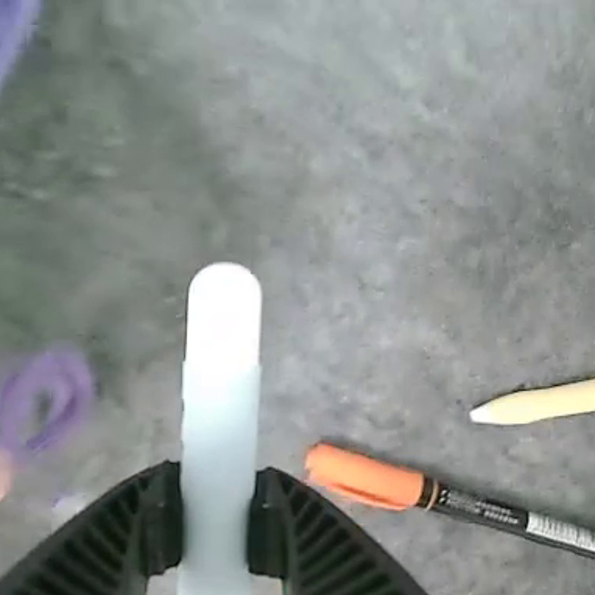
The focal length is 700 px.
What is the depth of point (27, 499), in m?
0.258
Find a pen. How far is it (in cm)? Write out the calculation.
Position in the image: (221, 359)
Endpoints: (184, 503), (248, 506)
Span in pixels = √((248 - 184)² + (506 - 503)²) = 64 px
Actual span ≈ 1.2 cm
Depth = focal length · actual span / span in pixels = 700 · 1.2 / 64 = 13.1 cm
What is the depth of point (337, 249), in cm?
23.9
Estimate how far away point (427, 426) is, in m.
0.251
